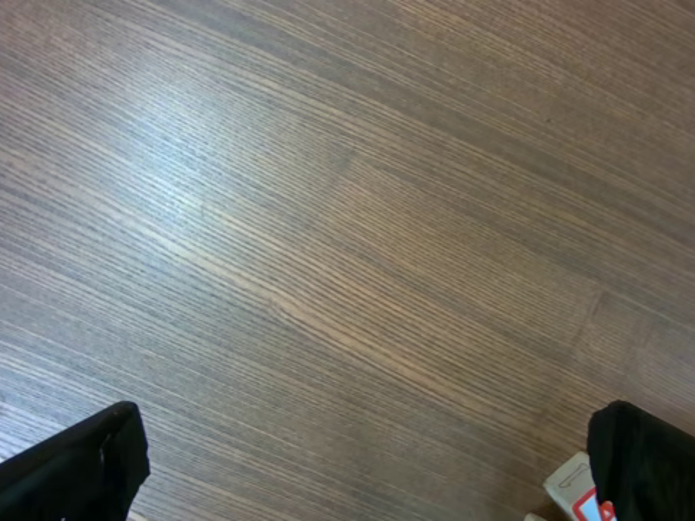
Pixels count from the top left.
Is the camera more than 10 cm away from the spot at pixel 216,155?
yes
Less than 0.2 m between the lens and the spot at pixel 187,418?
no
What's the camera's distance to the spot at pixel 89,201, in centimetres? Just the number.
25.7
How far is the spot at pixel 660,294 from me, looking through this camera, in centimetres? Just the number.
26.5
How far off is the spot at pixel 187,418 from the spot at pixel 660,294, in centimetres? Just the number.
27.6
